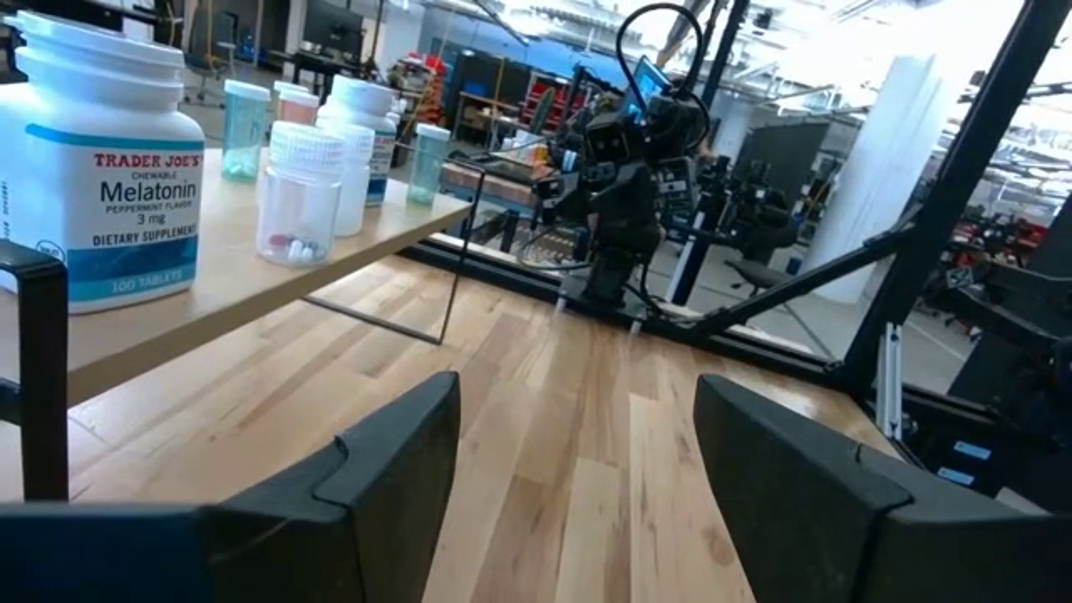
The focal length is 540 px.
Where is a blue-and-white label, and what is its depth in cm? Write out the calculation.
Location: (118, 226)
Endpoints: (98, 301), (115, 137)
Apparent size = sqrt((115 - 98)^2 + (301 - 137)^2) = 165 px
Real size: about 5.1 cm
Depth = focal length * real size / apparent size = 540 * 5.1 / 165 = 16.7 cm
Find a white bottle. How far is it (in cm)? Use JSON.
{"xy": [103, 148], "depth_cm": 15.4}
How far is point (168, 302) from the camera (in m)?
0.189
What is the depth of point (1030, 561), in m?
0.043
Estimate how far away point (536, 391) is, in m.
0.518
